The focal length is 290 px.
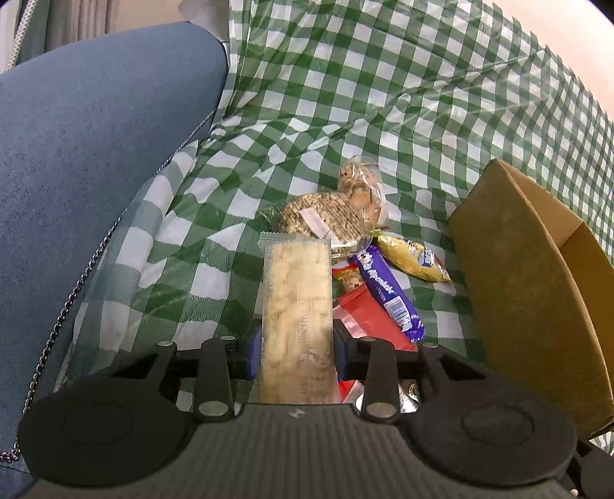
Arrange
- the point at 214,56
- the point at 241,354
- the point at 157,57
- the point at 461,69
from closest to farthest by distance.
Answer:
the point at 241,354 < the point at 157,57 < the point at 214,56 < the point at 461,69

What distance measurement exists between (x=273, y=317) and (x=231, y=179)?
208 millimetres

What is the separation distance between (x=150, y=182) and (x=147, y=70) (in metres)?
0.110

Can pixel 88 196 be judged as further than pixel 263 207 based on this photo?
No

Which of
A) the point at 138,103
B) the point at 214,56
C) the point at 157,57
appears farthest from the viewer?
the point at 214,56

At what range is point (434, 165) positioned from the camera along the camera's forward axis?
44.8cm

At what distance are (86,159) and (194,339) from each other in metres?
0.142

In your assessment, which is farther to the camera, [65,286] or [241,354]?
[65,286]

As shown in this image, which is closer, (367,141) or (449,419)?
(449,419)

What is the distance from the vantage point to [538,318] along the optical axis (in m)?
0.186

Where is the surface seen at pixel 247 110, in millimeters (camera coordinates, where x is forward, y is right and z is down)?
(444, -89, -253)

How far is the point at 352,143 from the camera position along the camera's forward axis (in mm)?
425

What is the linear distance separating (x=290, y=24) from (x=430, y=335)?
494mm

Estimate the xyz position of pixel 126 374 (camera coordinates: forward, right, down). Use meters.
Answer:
(0.073, -0.054, 0.037)

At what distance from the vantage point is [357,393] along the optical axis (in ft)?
0.583

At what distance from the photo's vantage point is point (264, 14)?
1.092ft

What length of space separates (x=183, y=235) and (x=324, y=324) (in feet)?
0.555

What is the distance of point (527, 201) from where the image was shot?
0.229 m

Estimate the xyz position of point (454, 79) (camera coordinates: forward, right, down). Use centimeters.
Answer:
(42.3, 30.8, -35.1)

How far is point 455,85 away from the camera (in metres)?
0.429

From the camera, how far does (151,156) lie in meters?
0.223

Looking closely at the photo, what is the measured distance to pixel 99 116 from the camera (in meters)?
0.145

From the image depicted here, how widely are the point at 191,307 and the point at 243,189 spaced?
0.152 meters
